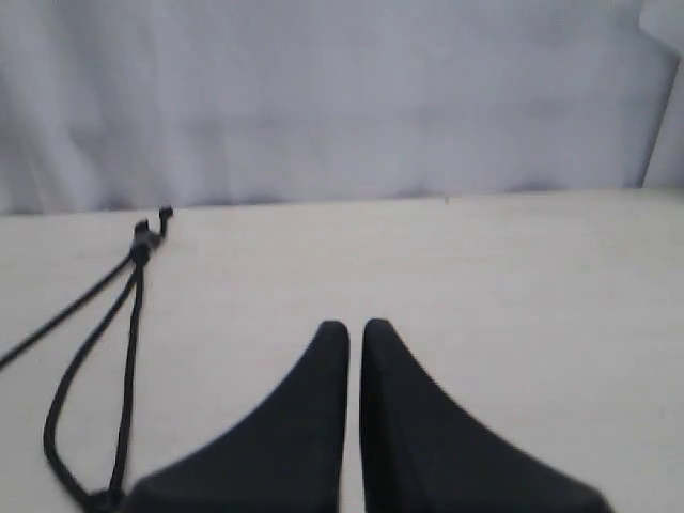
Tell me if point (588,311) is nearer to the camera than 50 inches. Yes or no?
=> Yes
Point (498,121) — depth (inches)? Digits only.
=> 27.3
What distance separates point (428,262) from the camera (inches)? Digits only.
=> 23.0
